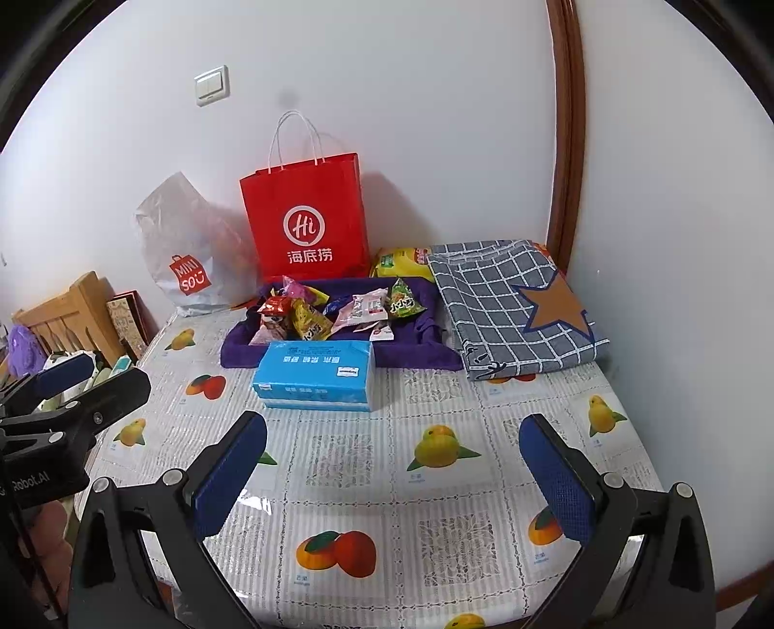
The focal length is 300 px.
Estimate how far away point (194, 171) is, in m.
0.529
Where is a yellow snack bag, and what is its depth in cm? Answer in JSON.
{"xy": [407, 261], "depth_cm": 61.8}
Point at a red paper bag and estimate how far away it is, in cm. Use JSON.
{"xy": [305, 208], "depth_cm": 50.8}
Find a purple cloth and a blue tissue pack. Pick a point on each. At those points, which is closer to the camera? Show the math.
Purple cloth: at (417, 348), depth ≈ 42.7 cm
Blue tissue pack: at (296, 374), depth ≈ 36.2 cm
Depths: 36.2 < 42.7
Closer to the camera: blue tissue pack
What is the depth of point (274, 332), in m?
0.465
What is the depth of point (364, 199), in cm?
61.9
